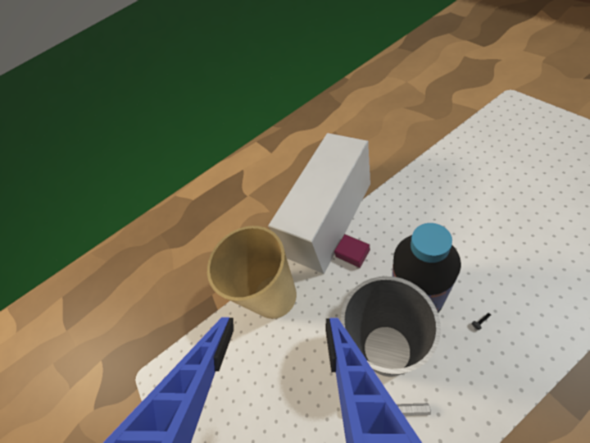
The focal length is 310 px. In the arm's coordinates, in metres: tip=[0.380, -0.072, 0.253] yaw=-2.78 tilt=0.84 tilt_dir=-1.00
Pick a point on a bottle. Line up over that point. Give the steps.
Bottle: at (428, 262)
Where the gripper would land if it went straight down: (334, 377)
Offset right in the picture ≈ 0.096 m
Offset up in the picture ≈ 0.070 m
Picture right, in the arm's axes = (cos(yaw), sin(yaw)) = (cos(-2.78), sin(-2.78)) = (-0.935, -0.354)
Picture up, in the arm's axes = (-sin(yaw), cos(yaw)) = (0.354, -0.935)
Move = offset right * picture right + offset up * picture up = 0.096 * (-0.935, -0.354) + 0.070 * (0.354, -0.935) = (-0.065, -0.099) m
Target = tip + move = (0.380, -0.072) + (-0.065, -0.099) = (0.315, -0.171) m
Length of the move = sqrt((-0.065)^2 + (-0.099)^2) = 0.118 m
Lined up before moving (within 0.02 m)? 0.118 >= 0.02, so no
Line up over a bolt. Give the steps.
Bolt: at (478, 323)
Where the gripper would land if it went straight down: (334, 377)
Offset right in the picture ≈ 0.151 m
Offset up in the picture ≈ 0.047 m
Picture right, in the arm's axes = (cos(yaw), sin(yaw)) = (cos(-2.78), sin(-2.78)) = (-0.935, -0.354)
Picture up, in the arm's axes = (-sin(yaw), cos(yaw)) = (0.354, -0.935)
Move = offset right * picture right + offset up * picture up = 0.151 * (-0.935, -0.354) + 0.047 * (0.354, -0.935) = (-0.125, -0.097) m
Target = tip + move = (0.380, -0.072) + (-0.125, -0.097) = (0.255, -0.169) m
Length of the move = sqrt((-0.125)^2 + (-0.097)^2) = 0.158 m
Lined up before moving (within 0.02 m)? 0.158 >= 0.02, so no
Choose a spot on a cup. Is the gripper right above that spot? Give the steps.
Cup: at (392, 324)
Where the gripper would land if it went straight down: (334, 377)
Offset right in the picture ≈ 0.066 m
Offset up in the picture ≈ 0.048 m
Picture right, in the arm's axes = (cos(yaw), sin(yaw)) = (cos(-2.78), sin(-2.78)) = (-0.935, -0.354)
Picture up, in the arm's axes = (-sin(yaw), cos(yaw)) = (0.354, -0.935)
Move = offset right * picture right + offset up * picture up = 0.066 * (-0.935, -0.354) + 0.048 * (0.354, -0.935) = (-0.045, -0.068) m
Target = tip + move = (0.380, -0.072) + (-0.045, -0.068) = (0.335, -0.140) m
Length of the move = sqrt((-0.045)^2 + (-0.068)^2) = 0.082 m
Lined up (within 0.02 m)? 0.082 >= 0.02, so no
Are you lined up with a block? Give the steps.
Block: at (352, 250)
Where the gripper would land if it went straight down: (334, 377)
Offset right in the picture ≈ 0.033 m
Offset up in the picture ≈ 0.137 m
Picture right, in the arm's axes = (cos(yaw), sin(yaw)) = (cos(-2.78), sin(-2.78)) = (-0.935, -0.354)
Picture up, in the arm's axes = (-sin(yaw), cos(yaw)) = (0.354, -0.935)
Move = offset right * picture right + offset up * picture up = 0.033 * (-0.935, -0.354) + 0.137 * (0.354, -0.935) = (0.018, -0.140) m
Target = tip + move = (0.380, -0.072) + (0.018, -0.140) = (0.398, -0.212) m
Length of the move = sqrt(0.018^2 + (-0.140)^2) = 0.141 m
Lined up (within 0.02 m)? 0.141 >= 0.02, so no
